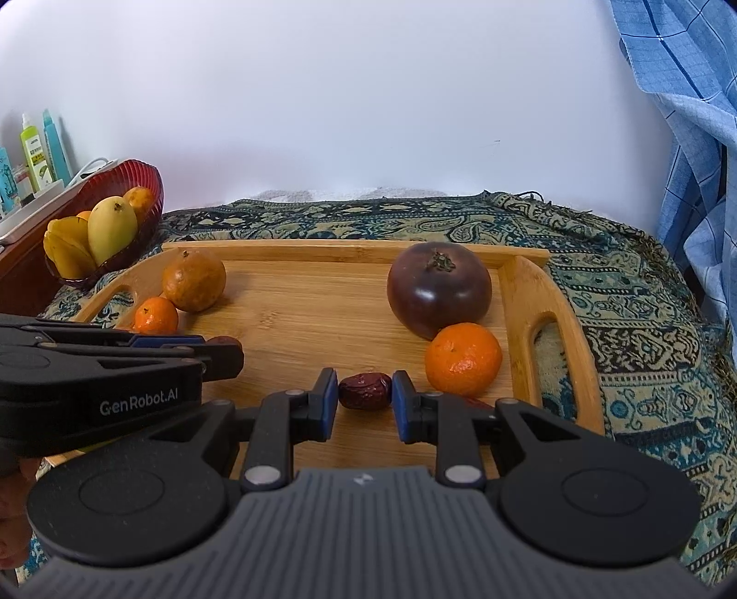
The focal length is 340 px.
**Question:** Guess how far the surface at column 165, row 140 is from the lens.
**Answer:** about 50.8 cm

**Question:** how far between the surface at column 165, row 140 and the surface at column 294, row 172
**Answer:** about 26.8 cm

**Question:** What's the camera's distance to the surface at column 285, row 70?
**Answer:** about 41.7 cm

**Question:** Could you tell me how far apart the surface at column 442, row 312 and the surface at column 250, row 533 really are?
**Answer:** about 16.0 cm

